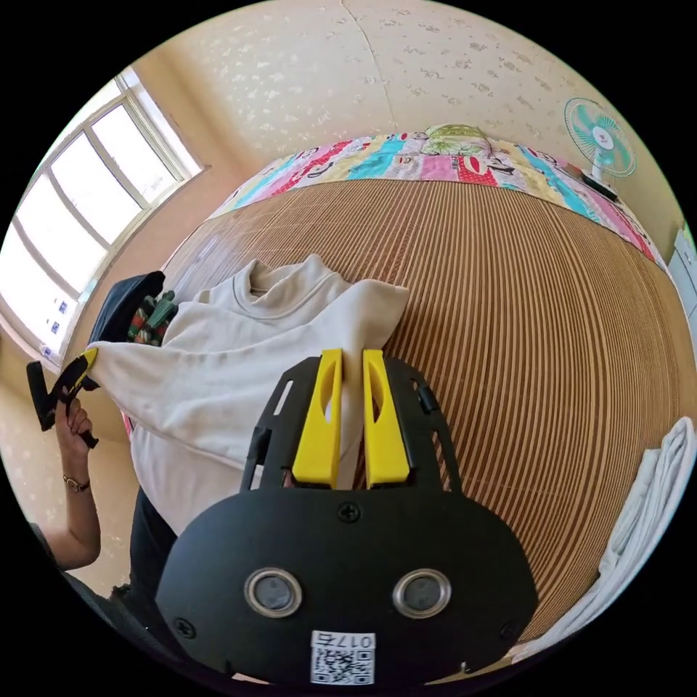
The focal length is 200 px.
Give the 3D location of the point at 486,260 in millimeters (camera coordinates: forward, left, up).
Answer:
(237, -198, 138)

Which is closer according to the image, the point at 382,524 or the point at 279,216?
the point at 382,524

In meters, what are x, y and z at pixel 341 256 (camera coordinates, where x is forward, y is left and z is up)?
(0.310, 0.013, 0.162)

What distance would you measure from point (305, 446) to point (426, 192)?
20.68 inches

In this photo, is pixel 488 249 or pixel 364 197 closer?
pixel 488 249

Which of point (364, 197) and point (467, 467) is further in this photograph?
point (364, 197)

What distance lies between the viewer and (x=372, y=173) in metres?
0.461

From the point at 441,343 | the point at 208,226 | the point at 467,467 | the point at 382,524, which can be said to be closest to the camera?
the point at 382,524

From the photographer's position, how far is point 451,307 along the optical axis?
221mm

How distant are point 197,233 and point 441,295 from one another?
1.123m

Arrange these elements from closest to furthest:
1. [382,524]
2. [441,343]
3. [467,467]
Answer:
[382,524]
[467,467]
[441,343]

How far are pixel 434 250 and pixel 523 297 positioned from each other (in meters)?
0.144

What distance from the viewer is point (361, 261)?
293mm

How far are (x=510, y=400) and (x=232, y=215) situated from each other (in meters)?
1.012

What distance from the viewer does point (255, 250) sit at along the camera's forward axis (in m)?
0.409

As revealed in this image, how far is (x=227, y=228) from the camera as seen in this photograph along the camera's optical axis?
0.572m

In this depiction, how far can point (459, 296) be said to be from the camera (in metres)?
0.224

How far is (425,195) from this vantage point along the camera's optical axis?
347mm

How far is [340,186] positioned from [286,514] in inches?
26.04

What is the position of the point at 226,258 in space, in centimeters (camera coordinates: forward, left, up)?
(44.4, 32.6, 25.5)

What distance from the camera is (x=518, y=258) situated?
0.732ft

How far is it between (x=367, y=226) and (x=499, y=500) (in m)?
0.441

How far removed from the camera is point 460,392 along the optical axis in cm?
17.9
